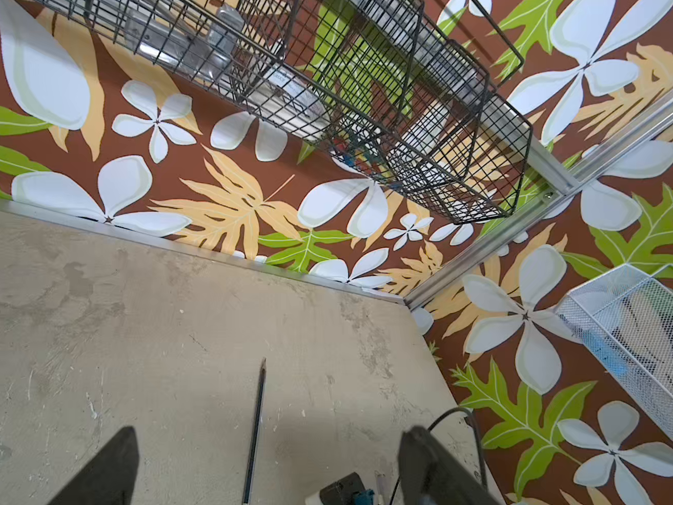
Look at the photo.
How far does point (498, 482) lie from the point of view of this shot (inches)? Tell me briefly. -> From where the picture was taken, point (498, 482) is about 29in away.
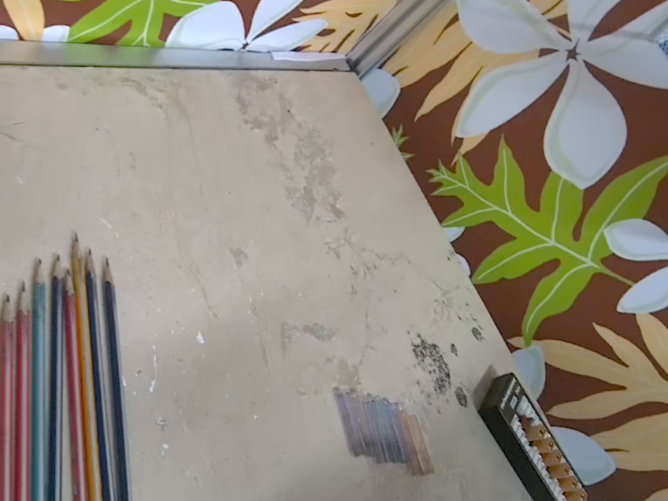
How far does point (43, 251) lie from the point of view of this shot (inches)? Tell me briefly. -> From where the picture was taken, point (43, 251) is about 12in away.
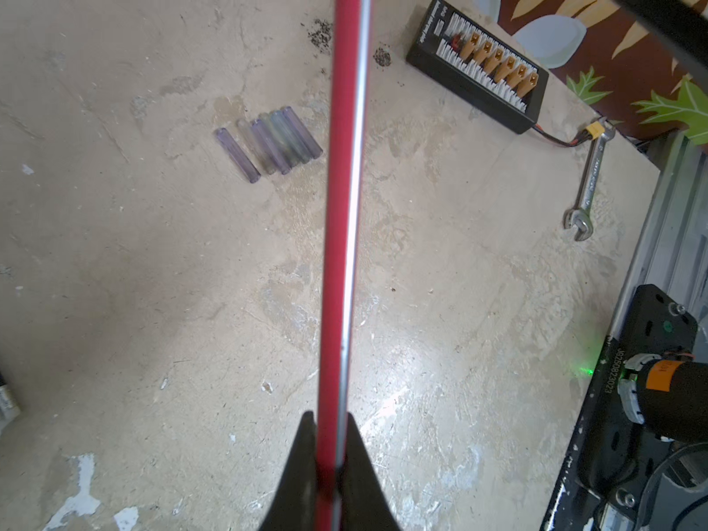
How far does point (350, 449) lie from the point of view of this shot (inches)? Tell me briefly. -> From where the picture was taken, point (350, 449) is about 3in away.
